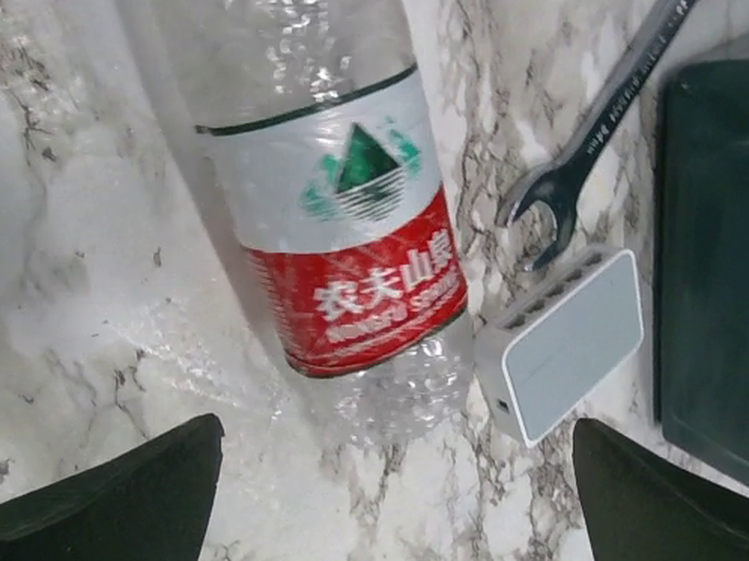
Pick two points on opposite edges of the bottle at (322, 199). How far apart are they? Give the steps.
Actual span ≈ 6.3 cm
Edges: (236, 228), (436, 162)
Apparent span = √((436 - 236)² + (228 - 162)²) = 211 px
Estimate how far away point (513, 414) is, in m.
0.300
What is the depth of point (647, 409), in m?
0.425
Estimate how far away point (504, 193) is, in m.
0.274
